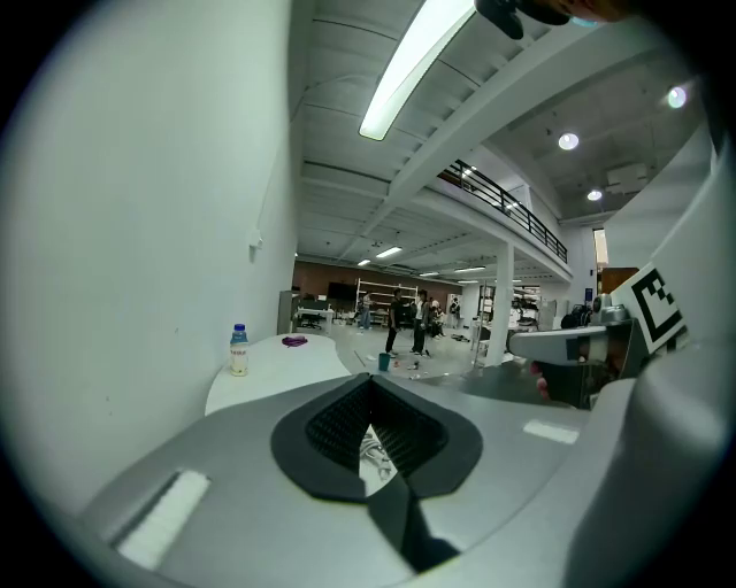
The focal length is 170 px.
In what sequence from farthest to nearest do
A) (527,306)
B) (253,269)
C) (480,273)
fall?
1. (480,273)
2. (527,306)
3. (253,269)

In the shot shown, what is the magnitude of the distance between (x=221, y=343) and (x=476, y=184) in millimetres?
4310

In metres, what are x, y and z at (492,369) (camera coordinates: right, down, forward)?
(2.385, 1.500, 2.680)

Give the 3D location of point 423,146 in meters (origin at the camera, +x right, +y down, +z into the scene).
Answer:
(0.546, -1.374, 1.325)

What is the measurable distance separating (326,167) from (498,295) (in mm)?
3619

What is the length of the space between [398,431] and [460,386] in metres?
2.766

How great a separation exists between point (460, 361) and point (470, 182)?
3927mm

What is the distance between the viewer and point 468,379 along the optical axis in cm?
231.0

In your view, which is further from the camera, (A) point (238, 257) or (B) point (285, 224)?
(B) point (285, 224)

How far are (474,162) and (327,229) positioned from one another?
3588mm

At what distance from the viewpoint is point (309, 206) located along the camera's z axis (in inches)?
114.95

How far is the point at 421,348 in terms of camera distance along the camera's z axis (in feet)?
13.241

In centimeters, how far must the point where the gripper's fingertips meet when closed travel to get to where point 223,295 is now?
74.7

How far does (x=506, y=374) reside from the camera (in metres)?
2.371

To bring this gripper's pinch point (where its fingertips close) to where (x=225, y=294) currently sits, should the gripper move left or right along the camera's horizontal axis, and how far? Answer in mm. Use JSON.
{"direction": "left", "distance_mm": 584}

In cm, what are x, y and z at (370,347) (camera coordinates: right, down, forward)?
(11.4, 147.8, 432.2)

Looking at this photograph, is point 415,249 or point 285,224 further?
point 415,249

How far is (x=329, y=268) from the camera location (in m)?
5.226

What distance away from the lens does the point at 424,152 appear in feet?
4.282

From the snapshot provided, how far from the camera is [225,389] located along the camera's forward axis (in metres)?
0.435

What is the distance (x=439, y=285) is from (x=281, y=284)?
4.571 m

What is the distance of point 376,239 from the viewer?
416.6 centimetres

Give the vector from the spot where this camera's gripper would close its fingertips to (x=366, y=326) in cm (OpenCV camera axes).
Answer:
(-1.4, 109.5, 522.8)

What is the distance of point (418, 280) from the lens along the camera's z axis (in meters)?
5.088

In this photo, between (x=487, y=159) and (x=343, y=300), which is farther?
(x=343, y=300)

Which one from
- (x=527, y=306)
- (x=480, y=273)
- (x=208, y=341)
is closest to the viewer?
(x=208, y=341)

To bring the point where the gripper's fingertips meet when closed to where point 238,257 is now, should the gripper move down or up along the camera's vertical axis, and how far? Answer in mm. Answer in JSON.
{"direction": "up", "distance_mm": 201}
